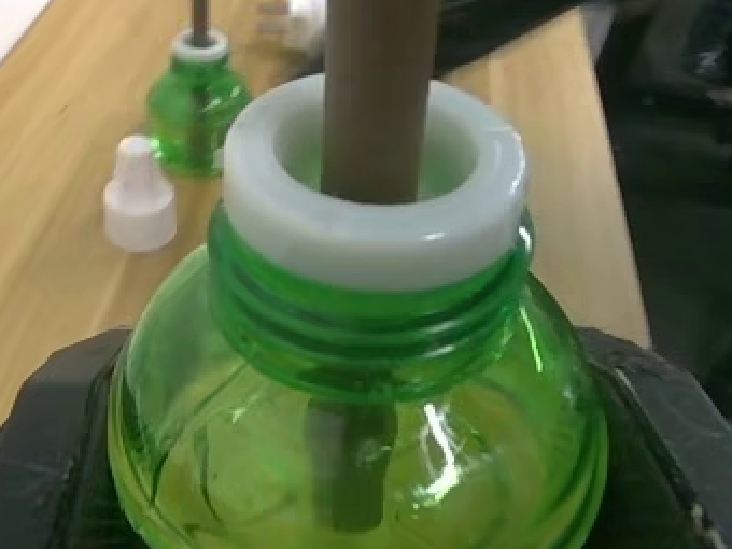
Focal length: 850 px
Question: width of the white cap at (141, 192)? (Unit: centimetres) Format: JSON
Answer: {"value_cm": 2.5}

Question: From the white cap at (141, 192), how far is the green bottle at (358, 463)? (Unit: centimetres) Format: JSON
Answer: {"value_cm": 23.5}

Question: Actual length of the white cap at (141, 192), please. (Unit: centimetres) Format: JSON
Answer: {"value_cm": 4.2}

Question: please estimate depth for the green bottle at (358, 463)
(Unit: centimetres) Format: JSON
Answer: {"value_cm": 6.5}

